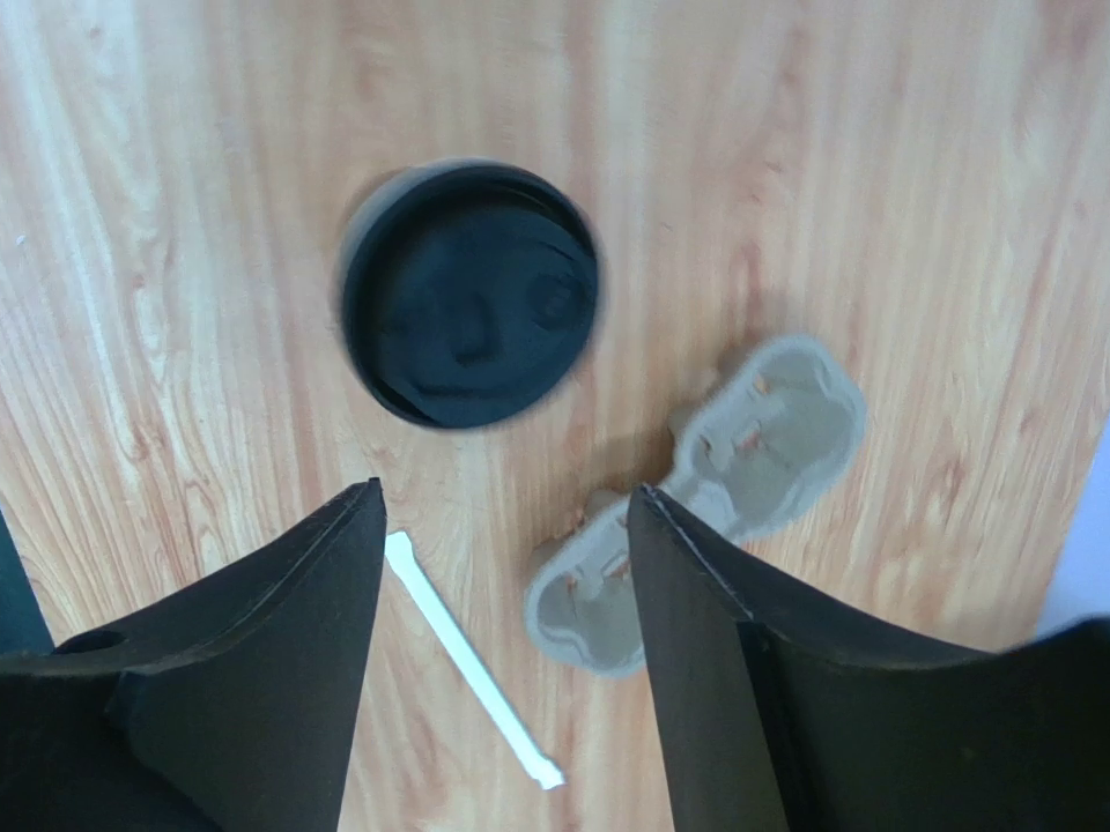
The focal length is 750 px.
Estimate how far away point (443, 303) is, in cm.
22.1
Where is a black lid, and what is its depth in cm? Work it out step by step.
Location: (470, 267)
Endpoints: (470, 164), (470, 426)
Span in pixels = 426 - 164 = 262 px
Actual span ≈ 8.1 cm
Distance = focal length * actual span / span in pixels = 750 * 8.1 / 262 = 23.2 cm
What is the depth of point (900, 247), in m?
0.421
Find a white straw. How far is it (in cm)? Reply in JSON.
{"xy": [537, 764], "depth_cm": 48.4}
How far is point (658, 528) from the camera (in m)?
0.120
